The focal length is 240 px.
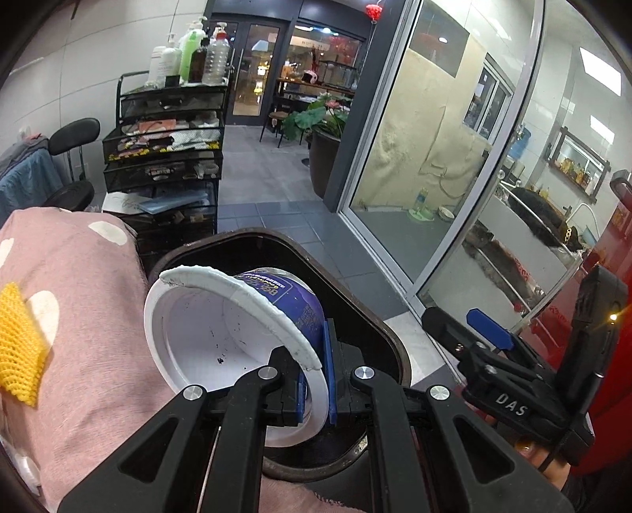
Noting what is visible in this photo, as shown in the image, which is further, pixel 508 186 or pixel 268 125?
pixel 268 125

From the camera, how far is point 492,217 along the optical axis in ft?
2.657

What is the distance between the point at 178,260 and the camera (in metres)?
0.265

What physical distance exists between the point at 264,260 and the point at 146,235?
45.5 centimetres

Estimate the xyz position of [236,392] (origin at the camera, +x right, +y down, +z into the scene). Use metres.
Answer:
(-0.026, 0.041, 0.067)

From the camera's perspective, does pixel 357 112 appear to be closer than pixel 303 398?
No

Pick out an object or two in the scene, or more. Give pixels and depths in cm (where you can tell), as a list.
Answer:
- pink cloth (87, 316)
- bin (379, 328): 27.1 cm
- empty cup (221, 336): 12.5 cm

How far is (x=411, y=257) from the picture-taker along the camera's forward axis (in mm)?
1441

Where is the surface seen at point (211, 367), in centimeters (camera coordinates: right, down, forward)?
(-5.9, 5.8, 11.8)

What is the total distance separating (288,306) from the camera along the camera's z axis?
91mm

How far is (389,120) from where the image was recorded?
125.9 cm

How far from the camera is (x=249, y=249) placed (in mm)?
344

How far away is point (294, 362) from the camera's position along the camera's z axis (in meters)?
0.083

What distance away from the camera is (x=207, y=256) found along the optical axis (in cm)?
30.1

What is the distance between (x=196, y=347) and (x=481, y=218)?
1.090 metres

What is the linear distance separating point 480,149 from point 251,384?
8.670ft

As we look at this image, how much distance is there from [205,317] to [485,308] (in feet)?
3.690

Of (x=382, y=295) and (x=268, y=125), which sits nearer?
(x=382, y=295)
